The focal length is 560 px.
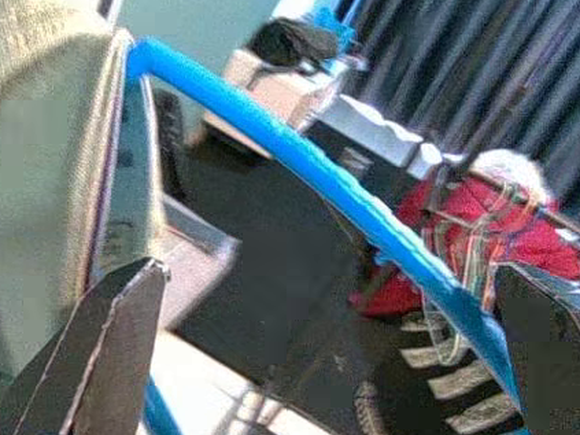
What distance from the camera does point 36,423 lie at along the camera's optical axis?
6.6 cm

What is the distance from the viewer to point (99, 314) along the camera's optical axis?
0.268ft

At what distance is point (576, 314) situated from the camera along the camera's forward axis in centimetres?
8.2

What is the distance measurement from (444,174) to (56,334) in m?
0.79

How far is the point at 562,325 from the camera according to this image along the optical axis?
0.08 metres

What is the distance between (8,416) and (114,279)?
0.091ft

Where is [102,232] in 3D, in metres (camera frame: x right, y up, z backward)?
(-0.036, -0.003, -0.107)

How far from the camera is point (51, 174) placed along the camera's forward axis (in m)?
0.11

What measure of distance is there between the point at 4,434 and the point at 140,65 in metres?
0.07

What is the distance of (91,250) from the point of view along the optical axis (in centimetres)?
10.4

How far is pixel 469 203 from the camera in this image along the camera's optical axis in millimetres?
931

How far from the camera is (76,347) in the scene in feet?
0.25

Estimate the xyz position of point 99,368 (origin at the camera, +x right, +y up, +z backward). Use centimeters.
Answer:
(-2.6, -2.0, -7.5)

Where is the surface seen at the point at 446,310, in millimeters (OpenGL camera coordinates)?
(33, -20, -117)

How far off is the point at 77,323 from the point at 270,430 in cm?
116.2

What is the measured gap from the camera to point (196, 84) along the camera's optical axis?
0.374ft

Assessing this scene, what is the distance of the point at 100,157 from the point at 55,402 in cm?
5.4

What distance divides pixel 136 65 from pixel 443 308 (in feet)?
0.27
